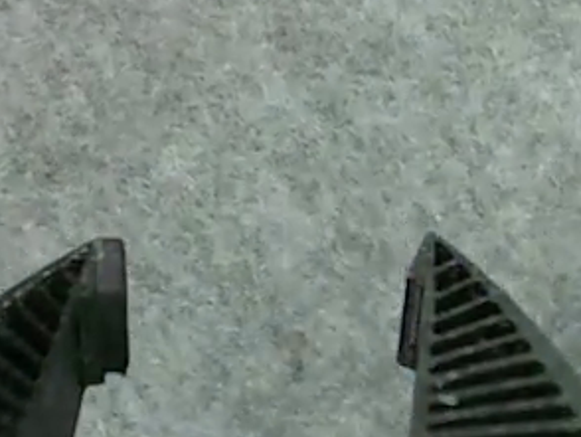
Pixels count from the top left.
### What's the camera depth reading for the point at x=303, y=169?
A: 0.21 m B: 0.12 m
A

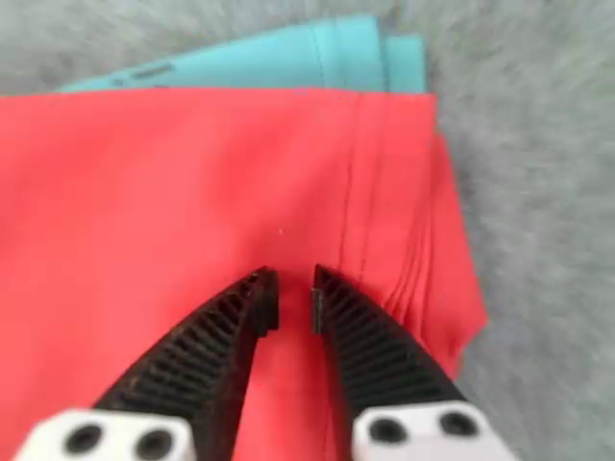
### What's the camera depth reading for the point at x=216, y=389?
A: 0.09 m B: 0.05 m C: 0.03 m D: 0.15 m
A

